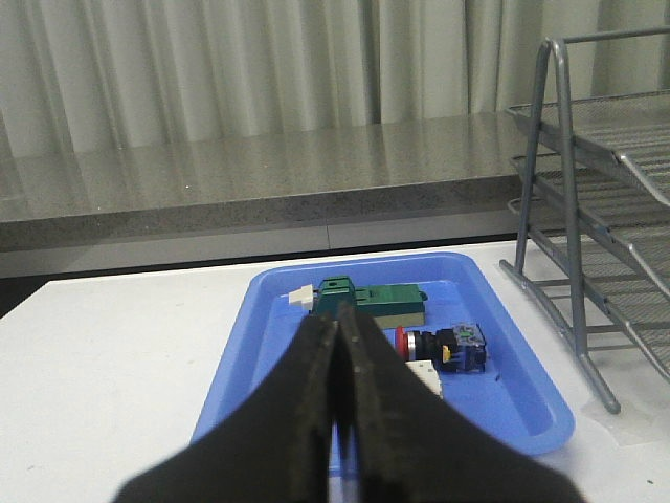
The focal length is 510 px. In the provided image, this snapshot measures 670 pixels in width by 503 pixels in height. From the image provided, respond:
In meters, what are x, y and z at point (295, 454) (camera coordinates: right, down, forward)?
(-0.005, 0.028, 0.065)

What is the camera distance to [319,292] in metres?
0.532

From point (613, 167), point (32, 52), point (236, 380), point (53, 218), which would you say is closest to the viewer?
point (613, 167)

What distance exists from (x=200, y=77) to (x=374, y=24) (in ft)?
1.403

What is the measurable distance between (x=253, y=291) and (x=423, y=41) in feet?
2.704

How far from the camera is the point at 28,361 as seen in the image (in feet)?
1.818

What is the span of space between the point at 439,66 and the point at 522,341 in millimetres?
897

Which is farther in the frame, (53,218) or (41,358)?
(53,218)

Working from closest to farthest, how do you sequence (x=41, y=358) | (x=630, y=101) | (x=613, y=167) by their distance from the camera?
(x=613, y=167) < (x=41, y=358) < (x=630, y=101)

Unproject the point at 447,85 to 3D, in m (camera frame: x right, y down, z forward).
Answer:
(0.262, -0.335, 1.210)

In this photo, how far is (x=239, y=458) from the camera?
0.210ft

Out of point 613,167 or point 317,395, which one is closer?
point 317,395

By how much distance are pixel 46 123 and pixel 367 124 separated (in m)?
0.802

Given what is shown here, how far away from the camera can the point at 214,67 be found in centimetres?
123.5

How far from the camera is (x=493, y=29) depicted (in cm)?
115.8

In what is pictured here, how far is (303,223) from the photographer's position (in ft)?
2.395

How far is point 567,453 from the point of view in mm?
358

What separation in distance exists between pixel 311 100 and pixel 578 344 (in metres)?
0.920

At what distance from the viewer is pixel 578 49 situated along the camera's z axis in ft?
3.885

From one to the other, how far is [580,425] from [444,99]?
37.73 inches

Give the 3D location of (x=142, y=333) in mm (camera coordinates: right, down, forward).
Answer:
(-218, 119, 583)

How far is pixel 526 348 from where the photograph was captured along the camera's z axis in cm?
42.3

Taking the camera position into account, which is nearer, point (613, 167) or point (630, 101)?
point (613, 167)
